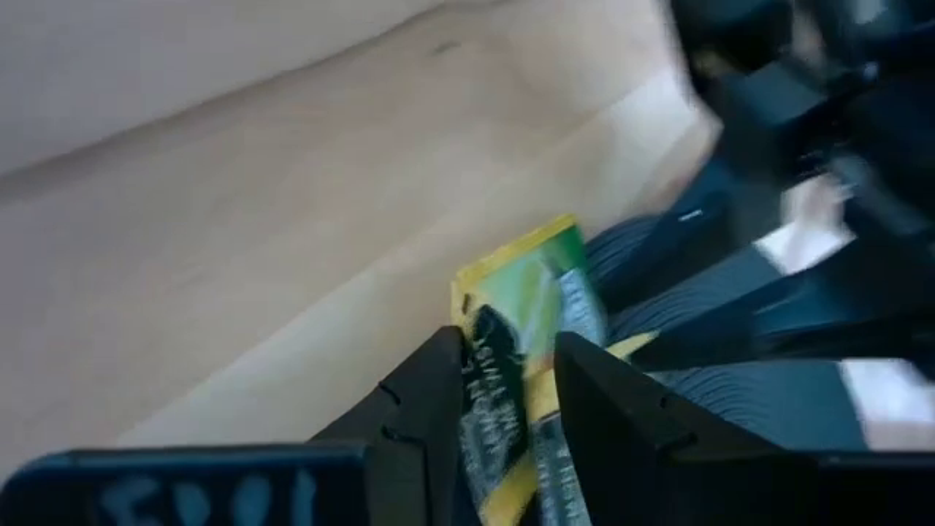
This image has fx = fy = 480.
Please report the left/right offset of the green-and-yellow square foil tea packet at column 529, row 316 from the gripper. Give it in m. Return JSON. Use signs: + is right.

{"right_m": 0.006}

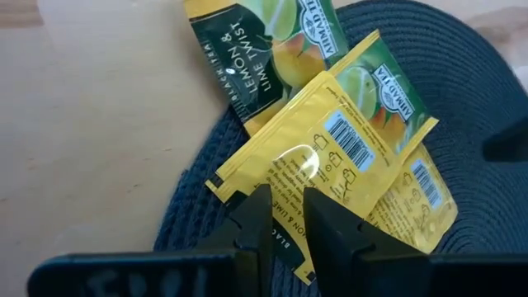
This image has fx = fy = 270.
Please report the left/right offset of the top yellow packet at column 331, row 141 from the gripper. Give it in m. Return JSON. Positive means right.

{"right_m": 0.019}

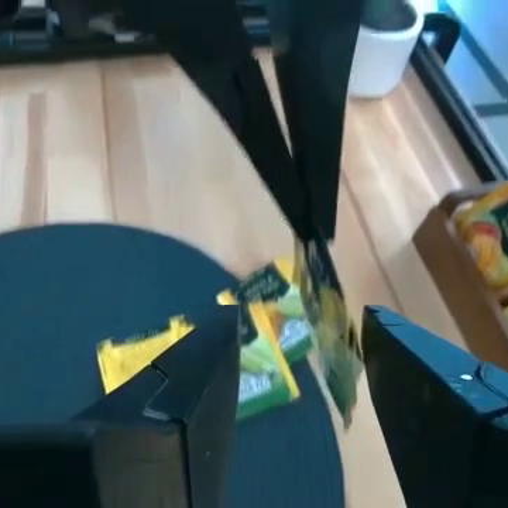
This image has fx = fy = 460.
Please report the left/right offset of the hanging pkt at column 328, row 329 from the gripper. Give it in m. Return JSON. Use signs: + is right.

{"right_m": 0.007}

